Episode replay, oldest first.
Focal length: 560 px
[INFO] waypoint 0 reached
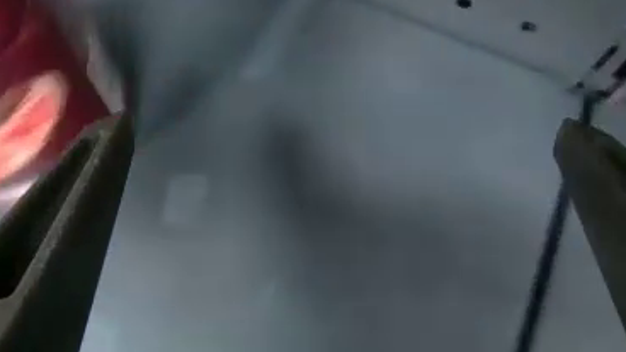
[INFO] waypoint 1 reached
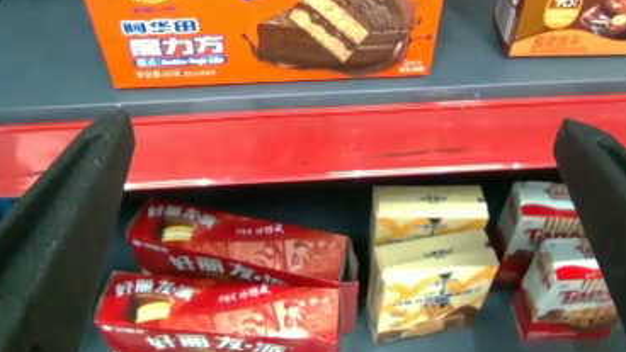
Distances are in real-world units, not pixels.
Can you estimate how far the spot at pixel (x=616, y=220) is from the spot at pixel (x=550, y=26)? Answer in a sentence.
It comes to 9.1 inches.
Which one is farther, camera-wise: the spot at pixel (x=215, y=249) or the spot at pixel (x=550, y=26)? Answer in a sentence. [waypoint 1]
The spot at pixel (x=215, y=249) is the farther one.
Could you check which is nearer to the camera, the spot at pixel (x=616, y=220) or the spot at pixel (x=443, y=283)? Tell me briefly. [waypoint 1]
Going with the spot at pixel (x=616, y=220).
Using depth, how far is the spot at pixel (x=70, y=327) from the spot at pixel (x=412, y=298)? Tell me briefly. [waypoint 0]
Roughly 4.8 inches.
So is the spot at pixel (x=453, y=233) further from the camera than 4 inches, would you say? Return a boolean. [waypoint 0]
true
